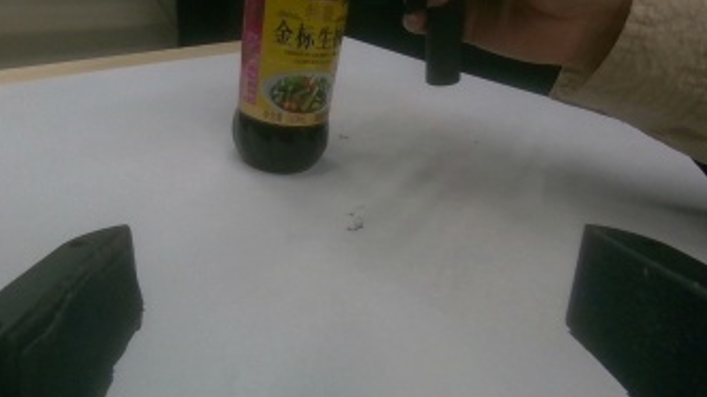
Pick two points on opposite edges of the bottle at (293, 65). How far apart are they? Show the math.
Physical size ≈ 5.5 cm
Endpoints: (243, 61), (334, 69)
Size in pixels = √((334 − 243)² + (69 − 61)²) = 91 px
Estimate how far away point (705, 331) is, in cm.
6.6
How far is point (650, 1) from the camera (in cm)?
26.1
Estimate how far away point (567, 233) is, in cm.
29.4
